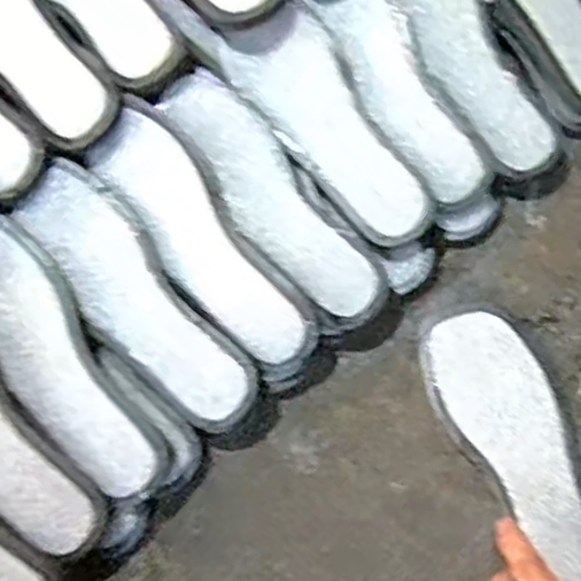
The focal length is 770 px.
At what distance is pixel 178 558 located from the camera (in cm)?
55.6

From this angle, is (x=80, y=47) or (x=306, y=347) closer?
(x=306, y=347)

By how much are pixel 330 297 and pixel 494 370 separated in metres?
0.132

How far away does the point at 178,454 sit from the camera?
1.843ft

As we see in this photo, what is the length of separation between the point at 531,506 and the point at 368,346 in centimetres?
17.1

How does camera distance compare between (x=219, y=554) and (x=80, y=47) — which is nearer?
(x=219, y=554)

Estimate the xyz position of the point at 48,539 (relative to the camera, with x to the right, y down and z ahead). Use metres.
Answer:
(-0.163, 0.171, 0.537)

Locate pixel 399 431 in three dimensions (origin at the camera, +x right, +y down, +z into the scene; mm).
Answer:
(82, 106, 562)

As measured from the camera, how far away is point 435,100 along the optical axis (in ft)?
1.984

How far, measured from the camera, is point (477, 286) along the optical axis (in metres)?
0.592

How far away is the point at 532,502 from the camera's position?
1.669ft

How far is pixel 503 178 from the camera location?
60.7cm

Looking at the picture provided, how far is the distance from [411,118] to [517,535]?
32.2 cm

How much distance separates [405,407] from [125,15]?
365 mm

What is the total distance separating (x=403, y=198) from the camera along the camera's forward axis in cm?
58.6

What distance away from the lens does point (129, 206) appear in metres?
0.596

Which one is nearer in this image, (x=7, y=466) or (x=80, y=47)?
(x=7, y=466)

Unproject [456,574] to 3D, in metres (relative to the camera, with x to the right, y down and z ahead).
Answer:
(0.117, 0.202, 0.518)

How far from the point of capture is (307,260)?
0.576 m

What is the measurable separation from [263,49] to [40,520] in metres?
0.383

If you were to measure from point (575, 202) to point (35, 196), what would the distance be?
41.1 cm
